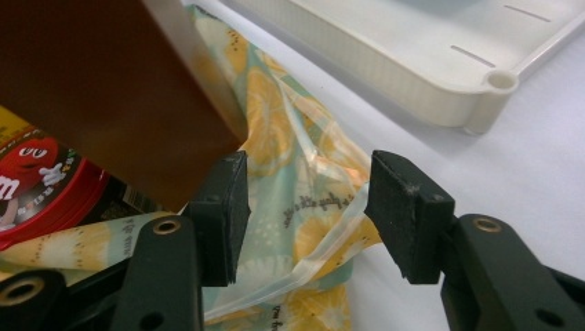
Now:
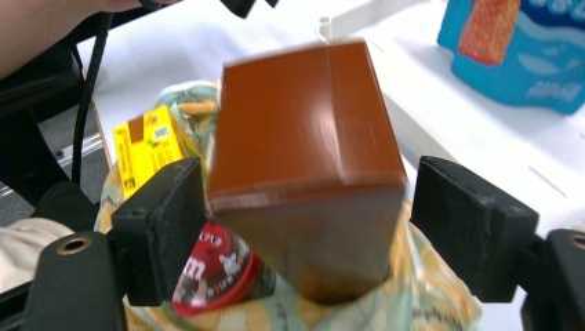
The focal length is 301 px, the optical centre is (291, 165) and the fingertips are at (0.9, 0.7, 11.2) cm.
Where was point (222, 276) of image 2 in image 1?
[40, 190]
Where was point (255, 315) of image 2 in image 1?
[92, 233]
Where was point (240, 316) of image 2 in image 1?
[71, 238]
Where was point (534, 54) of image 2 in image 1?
out of view
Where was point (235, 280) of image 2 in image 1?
[56, 192]
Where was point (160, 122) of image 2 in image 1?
out of view
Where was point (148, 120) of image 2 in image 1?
out of view
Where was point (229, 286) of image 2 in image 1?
[48, 199]
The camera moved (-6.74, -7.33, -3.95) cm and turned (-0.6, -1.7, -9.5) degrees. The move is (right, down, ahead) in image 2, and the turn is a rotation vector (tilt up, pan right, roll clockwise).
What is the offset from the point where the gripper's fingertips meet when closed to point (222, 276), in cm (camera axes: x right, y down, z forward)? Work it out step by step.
In image 1: (40, 190)
Lens distortion: small
Without the rotation = (40, 190) rotated by (0.6, 1.7, 9.5) degrees = (54, 146)
Disparity in x = 54 - 222 = -168 px
Pixels from centre = 54 - 291 = -237 px
Depth = (focal length × move right - pixels from centre × move ahead) / disparity = (301 × (-6.74) - (-237) × (-3.95)) / (-168) = (-2028.74 - 936.15) / (-168) = -2964.89 / (-168) = 17.6 cm
Right of the camera = (x - centre x) × depth / focal length = (222 - 291) × 17.6 / 301 = -4.0 cm
Down from the camera = (y - centre y) × depth / focal length = (276 - 165) × 17.6 / 301 = 6.5 cm
Offset = (right, down, depth) - fingertips = (-4.0, 6.5, 17.6) - (0.9, 0.7, 11.2) = (-4.9, 5.8, 6.4) cm
If I closed now, would that point be between the fingertips? no
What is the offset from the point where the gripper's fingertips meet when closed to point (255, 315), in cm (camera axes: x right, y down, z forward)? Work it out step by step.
In image 1: (92, 233)
Lens distortion: small
Without the rotation = (92, 233) rotated by (0.6, 1.7, 9.5) degrees = (97, 196)
Disparity in x = 97 - 255 = -158 px
Pixels from centre = 97 - 291 = -194 px
Depth = (focal length × move right - pixels from centre × move ahead) / disparity = (301 × (-6.74) - (-194) × (-3.95)) / (-158) = (-2028.74 - 766.3) / (-158) = -2795.04 / (-158) = 17.7 cm
Right of the camera = (x - centre x) × depth / focal length = (255 - 291) × 17.7 / 301 = -2.1 cm
Down from the camera = (y - centre y) × depth / focal length = (315 - 165) × 17.7 / 301 = 8.8 cm
Offset = (right, down, depth) - fingertips = (-2.1, 8.8, 17.7) - (0.9, 0.7, 11.2) = (-3.0, 8.1, 6.5) cm
If I closed now, would that point be between the fingertips? no
